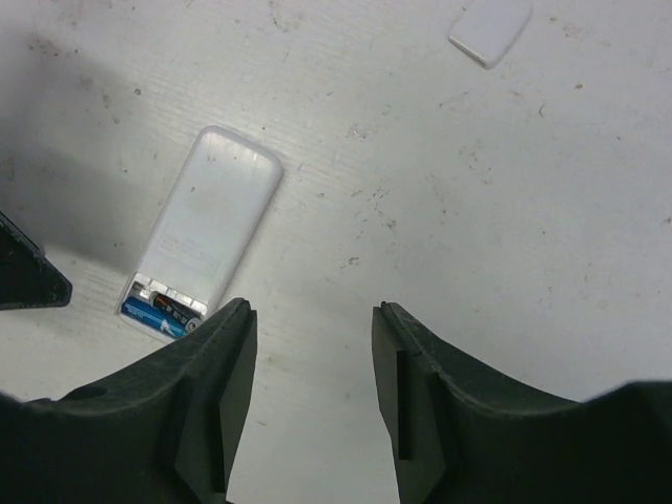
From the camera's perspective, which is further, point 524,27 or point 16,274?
point 524,27

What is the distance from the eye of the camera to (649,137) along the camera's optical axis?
0.30 metres

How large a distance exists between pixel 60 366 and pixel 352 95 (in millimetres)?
254

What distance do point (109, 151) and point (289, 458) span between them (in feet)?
0.74

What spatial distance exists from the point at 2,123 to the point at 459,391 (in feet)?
1.05

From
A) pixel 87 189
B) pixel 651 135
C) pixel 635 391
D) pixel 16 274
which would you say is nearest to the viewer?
pixel 635 391

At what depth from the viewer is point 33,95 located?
276 mm

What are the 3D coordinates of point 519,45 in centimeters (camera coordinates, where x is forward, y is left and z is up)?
(29.4, -11.8, 13.3)

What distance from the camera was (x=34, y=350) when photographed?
0.28 m

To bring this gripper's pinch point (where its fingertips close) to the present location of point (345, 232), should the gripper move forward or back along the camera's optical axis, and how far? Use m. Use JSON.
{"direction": "forward", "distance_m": 0.142}

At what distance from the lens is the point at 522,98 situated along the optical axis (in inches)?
11.63

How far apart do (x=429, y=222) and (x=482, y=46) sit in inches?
4.59

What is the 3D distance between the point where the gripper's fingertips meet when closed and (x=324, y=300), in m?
0.14

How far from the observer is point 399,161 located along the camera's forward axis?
0.29m

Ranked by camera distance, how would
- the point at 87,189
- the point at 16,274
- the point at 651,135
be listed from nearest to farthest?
the point at 16,274 < the point at 87,189 < the point at 651,135

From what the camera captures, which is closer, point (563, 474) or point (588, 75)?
point (563, 474)

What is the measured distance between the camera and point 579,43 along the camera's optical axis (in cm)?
29.6

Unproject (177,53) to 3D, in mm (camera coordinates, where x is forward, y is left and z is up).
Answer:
(281, 99, 125)

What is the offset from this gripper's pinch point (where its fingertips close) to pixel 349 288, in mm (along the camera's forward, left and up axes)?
(144, -16, -5)

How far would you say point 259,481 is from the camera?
0.29 meters

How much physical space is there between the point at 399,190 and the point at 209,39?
153 millimetres

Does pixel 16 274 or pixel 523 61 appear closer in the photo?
pixel 16 274

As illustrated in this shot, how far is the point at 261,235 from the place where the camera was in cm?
28.8

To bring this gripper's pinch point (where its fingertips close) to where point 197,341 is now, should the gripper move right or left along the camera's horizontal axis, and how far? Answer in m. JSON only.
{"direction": "left", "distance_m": 0.024}

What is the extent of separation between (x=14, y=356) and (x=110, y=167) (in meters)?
0.14

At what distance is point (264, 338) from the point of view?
0.954ft

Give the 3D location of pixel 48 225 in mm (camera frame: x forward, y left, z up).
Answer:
(280, 181, 17)
